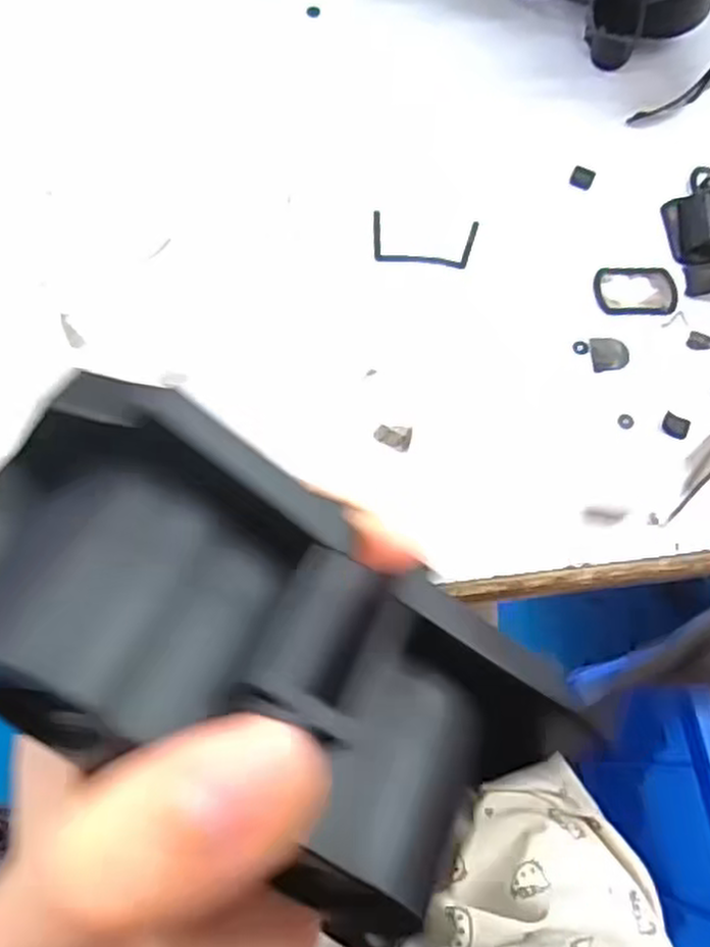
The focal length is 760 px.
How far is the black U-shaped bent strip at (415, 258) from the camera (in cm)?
23.0
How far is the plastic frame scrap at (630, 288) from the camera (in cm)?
22.7
